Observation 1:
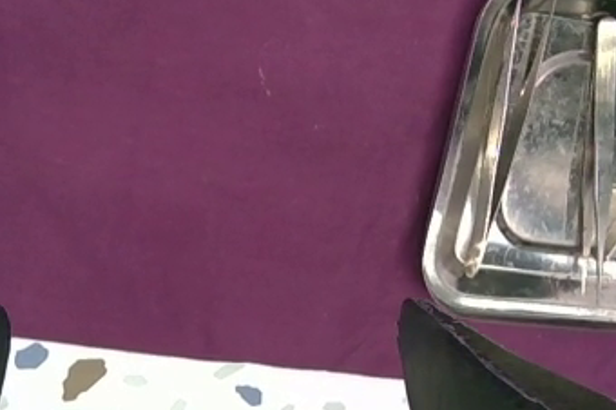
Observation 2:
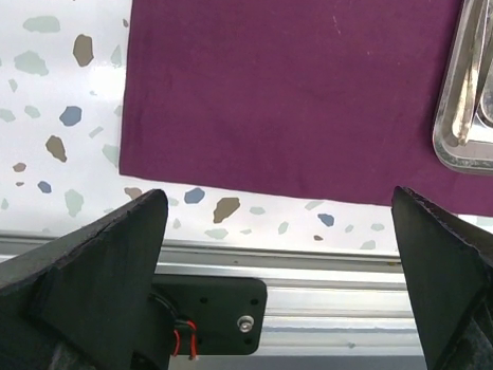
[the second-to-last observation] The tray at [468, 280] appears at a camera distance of 33.5 cm.
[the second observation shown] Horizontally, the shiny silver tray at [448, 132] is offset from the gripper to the right.
